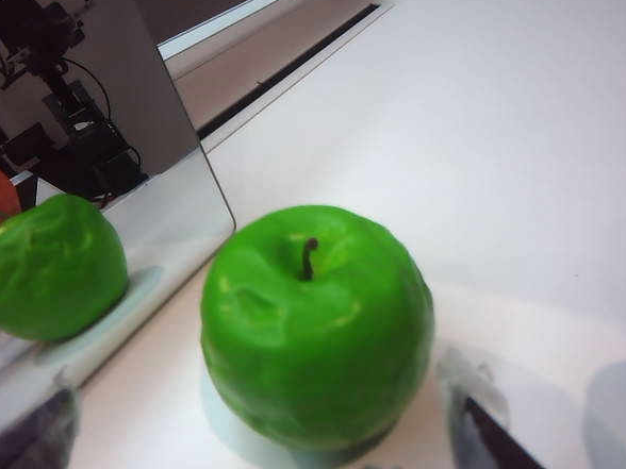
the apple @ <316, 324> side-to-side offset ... Right 12 mm.
